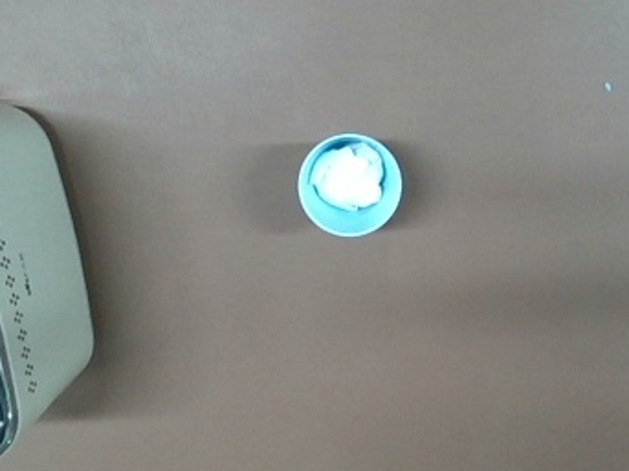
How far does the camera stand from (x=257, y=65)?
0.598m

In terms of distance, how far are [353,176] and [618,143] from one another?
228 mm

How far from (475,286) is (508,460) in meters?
0.174

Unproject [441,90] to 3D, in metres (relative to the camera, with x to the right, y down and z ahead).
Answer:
(0.106, -0.120, 0.595)

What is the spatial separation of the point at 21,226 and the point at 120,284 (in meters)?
0.135

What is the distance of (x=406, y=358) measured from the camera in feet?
2.103

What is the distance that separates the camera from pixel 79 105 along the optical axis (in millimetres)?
611

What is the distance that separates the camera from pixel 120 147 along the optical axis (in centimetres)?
61.6

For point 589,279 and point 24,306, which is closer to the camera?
point 24,306

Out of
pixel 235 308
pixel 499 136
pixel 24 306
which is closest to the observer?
pixel 24 306

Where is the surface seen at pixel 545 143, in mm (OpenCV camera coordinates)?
(195, -77, 599)

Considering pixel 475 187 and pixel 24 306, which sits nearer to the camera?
pixel 24 306

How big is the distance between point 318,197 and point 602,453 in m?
0.361

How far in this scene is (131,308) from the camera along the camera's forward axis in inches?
25.34

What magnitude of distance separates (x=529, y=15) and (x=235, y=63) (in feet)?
0.797

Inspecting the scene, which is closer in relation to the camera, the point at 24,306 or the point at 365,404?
the point at 24,306

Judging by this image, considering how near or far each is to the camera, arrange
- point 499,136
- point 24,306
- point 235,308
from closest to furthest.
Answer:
point 24,306 < point 499,136 < point 235,308

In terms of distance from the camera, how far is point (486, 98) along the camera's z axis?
59.5cm

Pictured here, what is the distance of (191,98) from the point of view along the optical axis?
60.6cm

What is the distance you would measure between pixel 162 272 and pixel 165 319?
0.146ft

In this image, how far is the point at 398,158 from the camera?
1.995ft

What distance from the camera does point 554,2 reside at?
57.7 centimetres

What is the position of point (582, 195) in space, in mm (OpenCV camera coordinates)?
(229, -34, 605)
